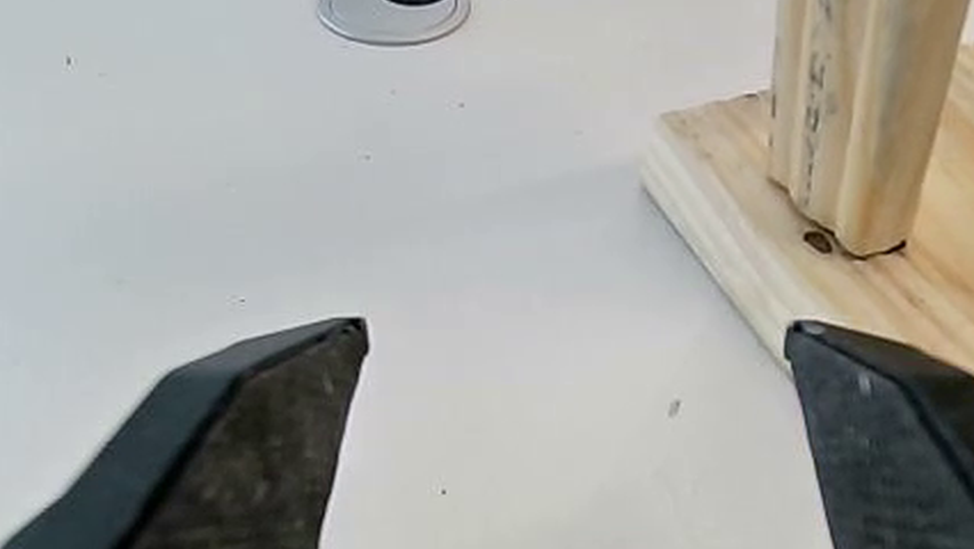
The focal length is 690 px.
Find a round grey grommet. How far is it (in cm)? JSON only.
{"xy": [378, 3], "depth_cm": 25.8}
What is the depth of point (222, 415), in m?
0.064
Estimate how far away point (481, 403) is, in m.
0.158
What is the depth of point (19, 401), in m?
0.148
